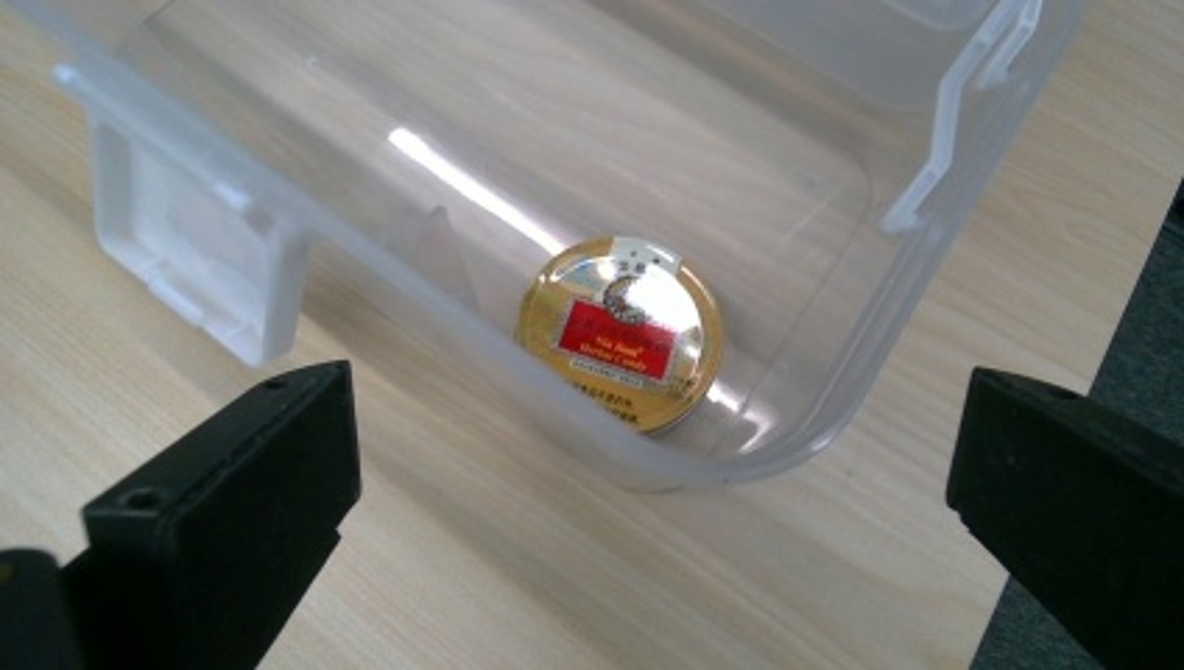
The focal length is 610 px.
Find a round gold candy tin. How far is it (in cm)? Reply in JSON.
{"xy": [618, 319], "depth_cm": 20.7}
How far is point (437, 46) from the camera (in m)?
0.274
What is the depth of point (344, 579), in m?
0.199
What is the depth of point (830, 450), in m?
0.223
